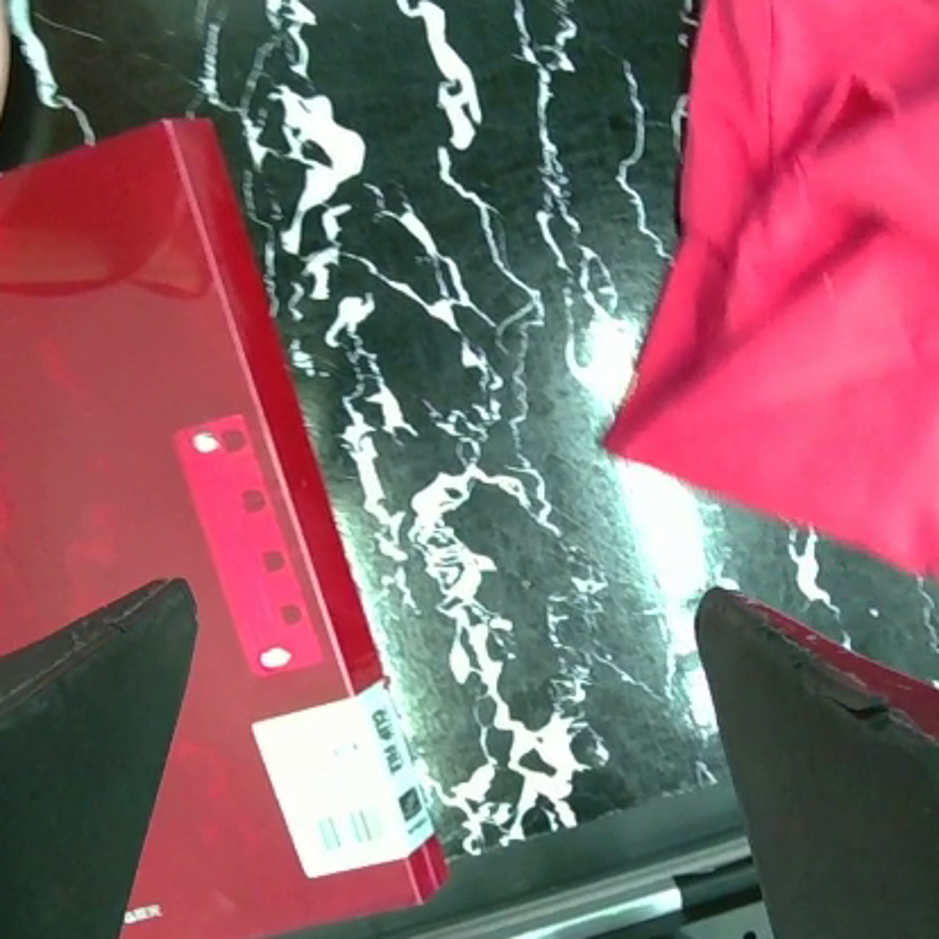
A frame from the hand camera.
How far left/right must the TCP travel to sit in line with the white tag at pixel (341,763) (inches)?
1.7 inches left, more or less.
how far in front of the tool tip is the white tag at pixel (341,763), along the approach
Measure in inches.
2.5 inches.
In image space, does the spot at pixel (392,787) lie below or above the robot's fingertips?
In the picture, the spot at pixel (392,787) is below the robot's fingertips.
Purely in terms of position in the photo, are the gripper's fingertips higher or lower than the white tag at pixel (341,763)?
In the photo, the gripper's fingertips appear higher than the white tag at pixel (341,763).
